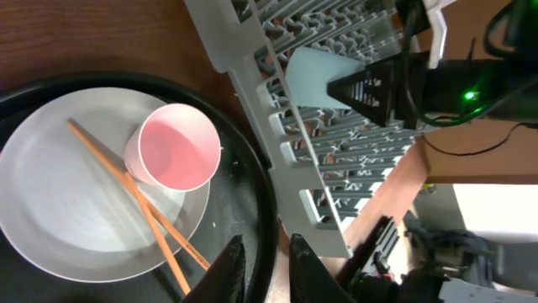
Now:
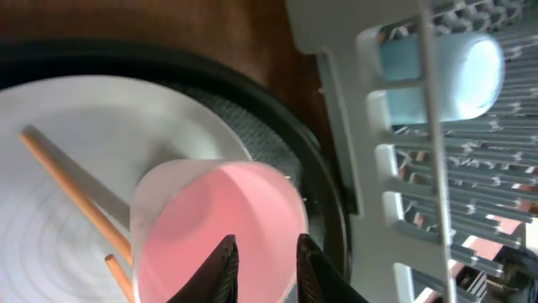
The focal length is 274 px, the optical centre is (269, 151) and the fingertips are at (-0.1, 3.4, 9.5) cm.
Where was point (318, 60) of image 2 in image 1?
[229, 76]
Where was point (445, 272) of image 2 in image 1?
[321, 182]
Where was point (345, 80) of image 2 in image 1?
[243, 83]
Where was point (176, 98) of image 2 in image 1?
[141, 96]
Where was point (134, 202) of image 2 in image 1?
[125, 157]
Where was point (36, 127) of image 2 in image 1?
[73, 118]
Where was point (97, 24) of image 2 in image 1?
[98, 64]
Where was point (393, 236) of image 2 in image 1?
[293, 172]
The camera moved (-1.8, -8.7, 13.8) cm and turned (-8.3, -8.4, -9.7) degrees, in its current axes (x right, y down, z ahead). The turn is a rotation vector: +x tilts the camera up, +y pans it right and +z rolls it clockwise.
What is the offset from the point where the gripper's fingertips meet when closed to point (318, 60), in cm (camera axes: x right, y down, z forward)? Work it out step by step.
Same point in image 1: (229, 76)
Lens distortion: small
Corrected for the turn = (229, 76) rotated by (8.3, 8.4, 9.7) degrees = (286, 30)
Disparity in x = 286 − 318 = -32 px
Pixels from centre = 286 − 269 = 17 px
Depth = (focal length × move right − pixels from centre × move ahead) ÷ disparity = (274 × (-1.8) − 17 × 13.8) ÷ (-32) = (-493.2 − 234.6) ÷ (-32) = -727.8 ÷ (-32) = 22.7 cm
Right of the camera = (x − centre x) × depth ÷ focal length = (318 − 269) × 22.7 ÷ 274 = 4.1 cm
Down from the camera = (y − centre y) × depth ÷ focal length = (60 − 151) × 22.7 ÷ 274 = -7.5 cm
Offset = (right, down, depth) − fingertips = (4.1, -7.5, 22.7) − (-0.1, 3.4, 9.5) = (4.2, -10.9, 13.2) cm
Between the fingers? no
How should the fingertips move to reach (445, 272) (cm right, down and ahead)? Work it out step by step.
Same point in image 1: (321, 182)
Lens distortion: small
Corrected for the turn = (321, 182) rotated by (8.3, 8.4, 9.7) degrees = (361, 155)
Disparity in y = 155 − 272 = -117 px
Pixels from centre = 155 − 151 = 4 px
Depth = (focal length × move down − pixels from centre × move ahead) ÷ disparity = (274 × (-8.7) − 4 × 13.8) ÷ (-117) = (-2383.8 − 55.2) ÷ (-117) = -2439 ÷ (-117) = 20.8 cm
Right of the camera ≈ 13.6 cm
Down from the camera ≈ 9.3 cm
Offset = (right, down, depth) − fingertips = (13.6, 9.3, 20.8) − (-0.1, 3.4, 9.5) = (13.7, 5.9, 11.3) cm
Between the fingers? no
